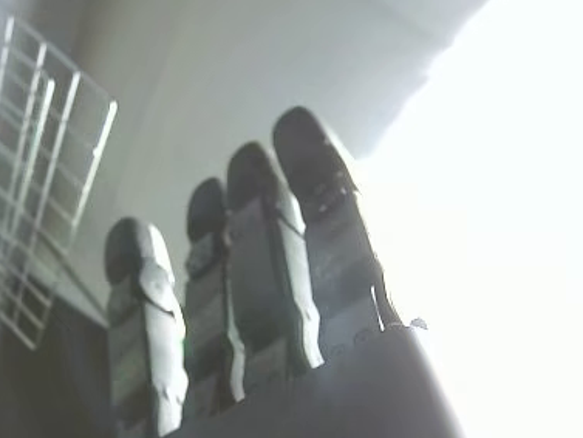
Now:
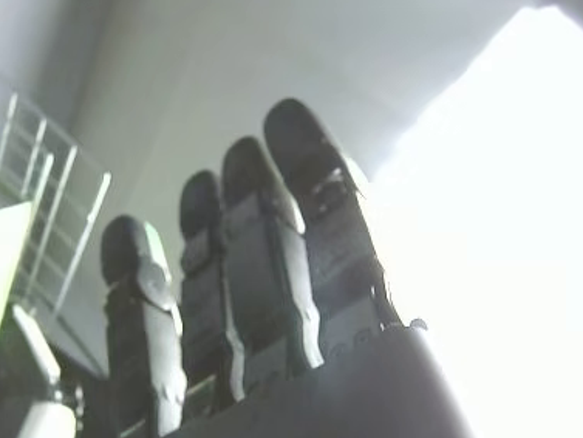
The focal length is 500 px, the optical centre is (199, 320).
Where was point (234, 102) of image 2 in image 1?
[249, 25]
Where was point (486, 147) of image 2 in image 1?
[524, 70]
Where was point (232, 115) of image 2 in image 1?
[247, 39]
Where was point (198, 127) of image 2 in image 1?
[210, 55]
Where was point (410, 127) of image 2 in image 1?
[442, 48]
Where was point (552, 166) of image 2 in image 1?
out of view
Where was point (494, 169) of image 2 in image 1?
[531, 94]
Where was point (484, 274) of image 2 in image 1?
[515, 211]
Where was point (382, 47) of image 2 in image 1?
out of view
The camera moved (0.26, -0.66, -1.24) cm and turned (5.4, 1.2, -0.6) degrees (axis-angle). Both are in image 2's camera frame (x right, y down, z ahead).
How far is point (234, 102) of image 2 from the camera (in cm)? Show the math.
In image 1: (249, 25)
Lens distortion: small
Corrected for the turn = (249, 25) rotated by (-5.4, -1.2, 0.6) degrees = (239, 86)
Parallax in y = 86 − 102 = -16 px
Pixels from centre = 86 − 320 = -234 px
Depth = (focal length × move down − pixels from centre × move ahead) ÷ parallax = (500 × (-0.66) − (-234) × (-1.24)) ÷ (-16) = (-330 − 290.16) ÷ (-16) = -620.16 ÷ (-16) = 38.8 cm
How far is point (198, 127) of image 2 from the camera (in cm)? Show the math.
In image 1: (210, 55)
Lens distortion: small
Corrected for the turn = (210, 55) rotated by (-5.4, -1.2, 0.6) degrees = (202, 113)
Parallax in y = 113 − 127 = -14 px
Pixels from centre = 113 − 320 = -207 px
Depth = (focal length × move down − pixels from centre × move ahead) ÷ parallax = (500 × (-0.66) − (-207) × (-1.24)) ÷ (-14) = (-330 − 256.68) ÷ (-14) = -586.68 ÷ (-14) = 41.9 cm
